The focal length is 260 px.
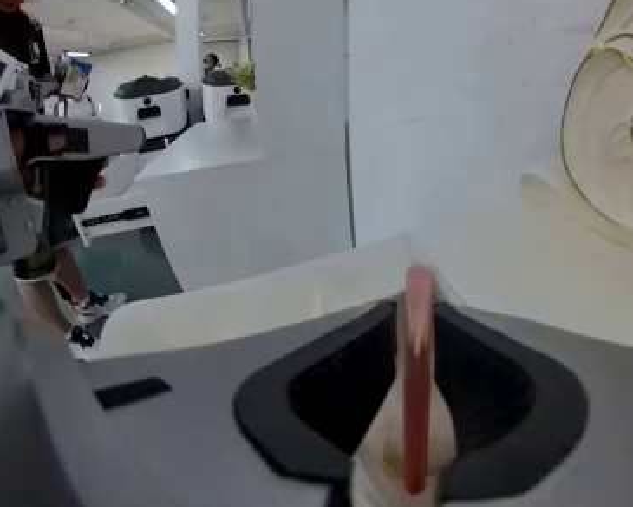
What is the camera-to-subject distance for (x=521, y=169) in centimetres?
21.1

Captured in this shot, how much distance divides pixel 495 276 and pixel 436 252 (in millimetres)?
40

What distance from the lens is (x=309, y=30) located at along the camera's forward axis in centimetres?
53.0

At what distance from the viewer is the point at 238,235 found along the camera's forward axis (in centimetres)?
82.3

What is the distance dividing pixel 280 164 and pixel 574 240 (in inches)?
27.93

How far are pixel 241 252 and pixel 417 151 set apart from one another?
0.629 meters

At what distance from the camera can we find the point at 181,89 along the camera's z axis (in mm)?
1680

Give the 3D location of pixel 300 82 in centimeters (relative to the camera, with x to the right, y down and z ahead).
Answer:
(-6.9, -43.4, 60.7)

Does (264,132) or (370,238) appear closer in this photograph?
(264,132)

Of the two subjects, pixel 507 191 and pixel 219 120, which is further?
pixel 219 120

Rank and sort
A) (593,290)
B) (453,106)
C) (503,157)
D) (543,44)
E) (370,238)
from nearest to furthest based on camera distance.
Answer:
(593,290)
(543,44)
(503,157)
(453,106)
(370,238)

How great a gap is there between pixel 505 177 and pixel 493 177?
0.065 ft

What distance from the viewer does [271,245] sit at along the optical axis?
86.7 cm

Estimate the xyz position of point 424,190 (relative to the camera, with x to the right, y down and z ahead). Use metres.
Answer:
(0.184, -0.106, 0.420)

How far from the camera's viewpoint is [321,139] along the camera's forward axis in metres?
0.709

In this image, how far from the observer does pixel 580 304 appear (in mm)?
93

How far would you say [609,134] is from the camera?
81mm
